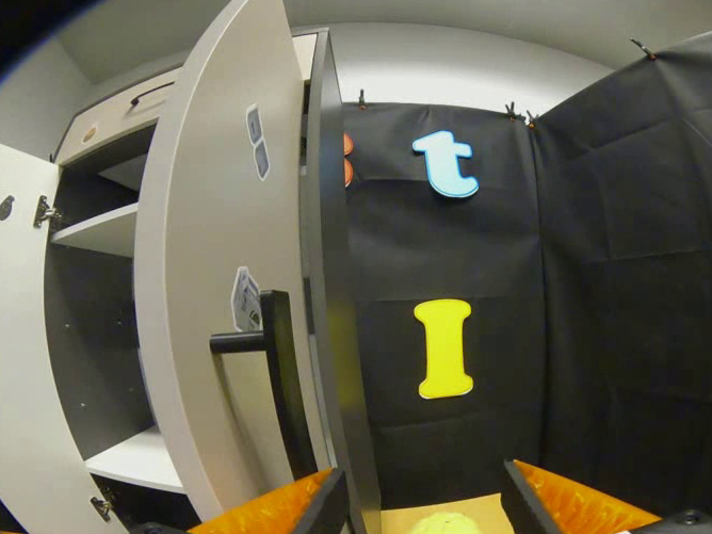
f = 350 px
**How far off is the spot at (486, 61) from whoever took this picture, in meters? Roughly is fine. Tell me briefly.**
Along the camera's viewing axis, the spot at (486, 61) is 1.35 m out.

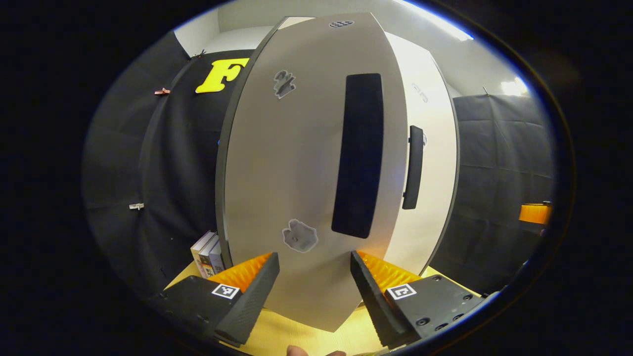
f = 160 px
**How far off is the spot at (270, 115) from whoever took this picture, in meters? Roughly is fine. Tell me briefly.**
Along the camera's viewing axis, the spot at (270, 115) is 0.16 m out.

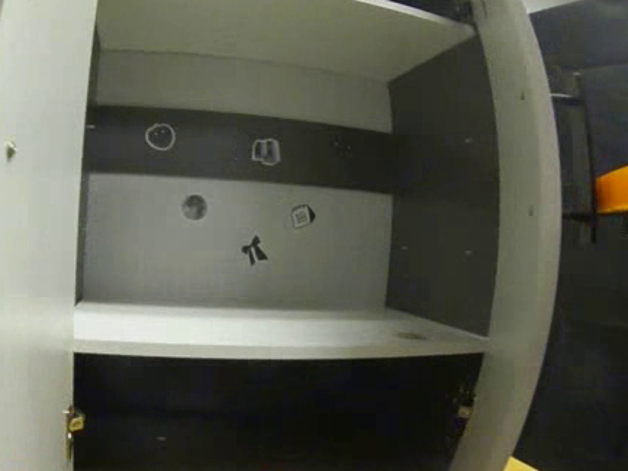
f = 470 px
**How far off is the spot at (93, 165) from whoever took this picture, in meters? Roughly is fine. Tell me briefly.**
Along the camera's viewing axis, the spot at (93, 165) is 0.62 m out.

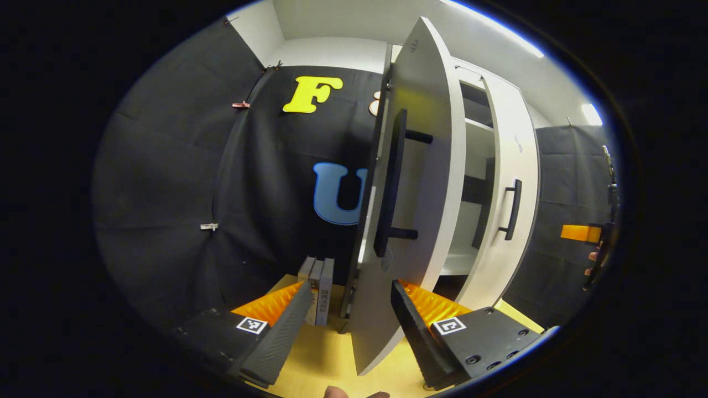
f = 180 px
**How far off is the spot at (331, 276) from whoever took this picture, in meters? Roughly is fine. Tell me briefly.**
Along the camera's viewing axis, the spot at (331, 276) is 0.47 m out.

